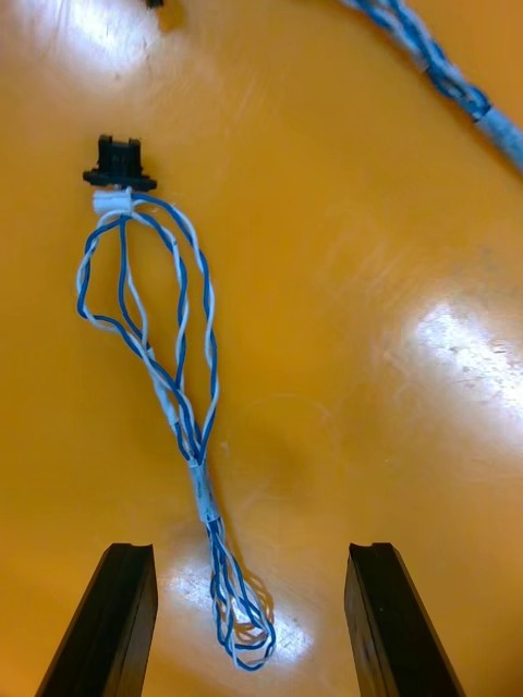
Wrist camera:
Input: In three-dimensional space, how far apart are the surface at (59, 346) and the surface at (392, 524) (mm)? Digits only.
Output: 109
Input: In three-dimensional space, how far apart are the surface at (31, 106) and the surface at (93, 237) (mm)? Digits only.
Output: 33
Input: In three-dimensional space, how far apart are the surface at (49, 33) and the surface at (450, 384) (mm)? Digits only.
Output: 128
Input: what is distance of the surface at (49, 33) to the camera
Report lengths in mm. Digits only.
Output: 92
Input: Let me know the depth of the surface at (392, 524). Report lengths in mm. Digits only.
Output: 129
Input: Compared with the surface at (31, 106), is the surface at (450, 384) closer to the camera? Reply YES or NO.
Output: NO
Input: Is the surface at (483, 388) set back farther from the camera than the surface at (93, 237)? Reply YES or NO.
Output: YES
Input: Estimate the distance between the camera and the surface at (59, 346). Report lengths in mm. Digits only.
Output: 111
